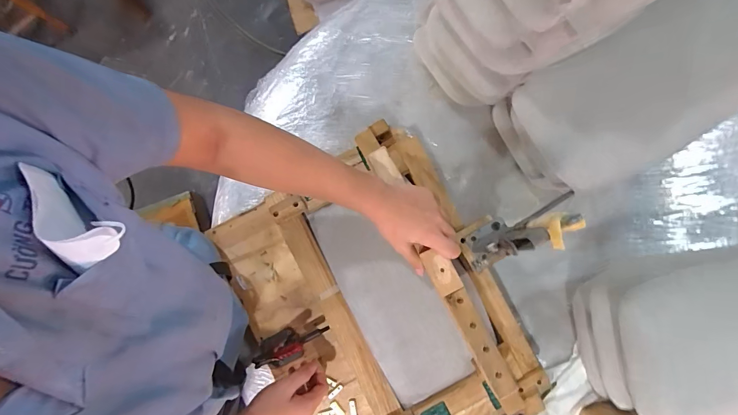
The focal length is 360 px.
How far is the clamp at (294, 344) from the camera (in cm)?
59.6
